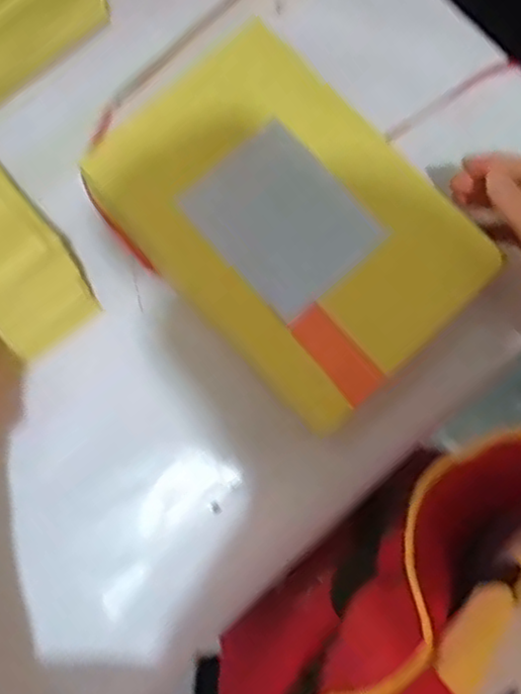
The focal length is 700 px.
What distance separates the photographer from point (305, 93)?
442 mm

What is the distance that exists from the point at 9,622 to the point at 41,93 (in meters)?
0.364

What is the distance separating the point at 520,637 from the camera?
218 mm

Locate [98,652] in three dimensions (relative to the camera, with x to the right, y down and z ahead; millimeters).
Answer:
(-102, 191, 443)

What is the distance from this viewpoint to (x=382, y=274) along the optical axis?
0.466 m

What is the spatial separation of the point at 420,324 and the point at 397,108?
0.606 ft

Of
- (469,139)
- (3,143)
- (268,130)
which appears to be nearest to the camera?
(268,130)

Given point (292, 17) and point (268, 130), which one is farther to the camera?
point (292, 17)

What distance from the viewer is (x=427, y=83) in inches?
20.80

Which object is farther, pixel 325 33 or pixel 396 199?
pixel 325 33

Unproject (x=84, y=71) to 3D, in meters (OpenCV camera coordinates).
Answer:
(-0.130, -0.205, 0.500)

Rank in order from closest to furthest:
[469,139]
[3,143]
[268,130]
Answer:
[268,130], [3,143], [469,139]

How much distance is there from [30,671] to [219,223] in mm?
310

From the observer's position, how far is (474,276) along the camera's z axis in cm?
45.1

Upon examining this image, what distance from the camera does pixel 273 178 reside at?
43.9 centimetres

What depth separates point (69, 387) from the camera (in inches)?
18.81

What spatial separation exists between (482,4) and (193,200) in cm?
89.7

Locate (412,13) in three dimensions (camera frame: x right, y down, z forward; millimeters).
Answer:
(114, -251, 519)

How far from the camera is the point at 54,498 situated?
464 mm

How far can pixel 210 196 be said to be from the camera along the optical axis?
1.430 ft

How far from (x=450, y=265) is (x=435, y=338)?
50mm

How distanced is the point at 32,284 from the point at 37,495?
142mm
